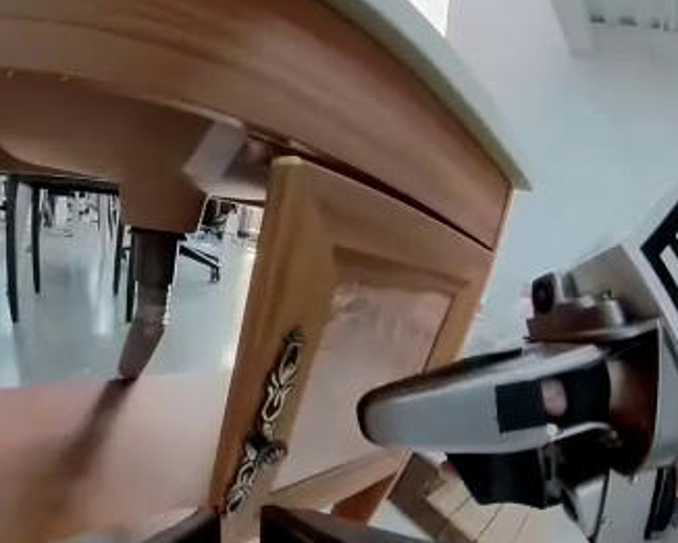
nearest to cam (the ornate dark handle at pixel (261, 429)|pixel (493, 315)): the ornate dark handle at pixel (261, 429)
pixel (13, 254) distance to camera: 53.0cm
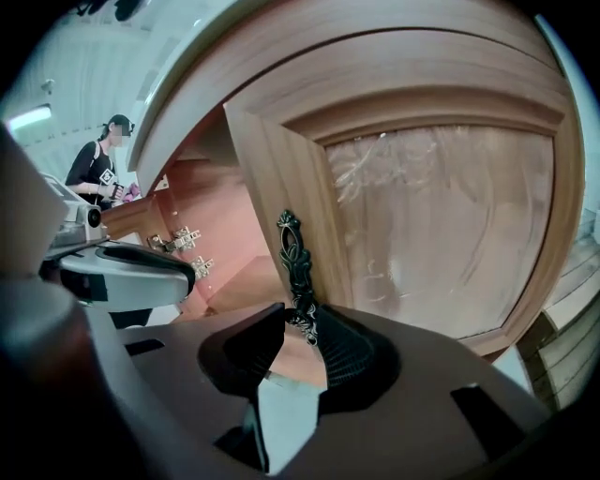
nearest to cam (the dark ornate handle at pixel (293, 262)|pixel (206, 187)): the dark ornate handle at pixel (293, 262)
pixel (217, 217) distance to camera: 34.4cm
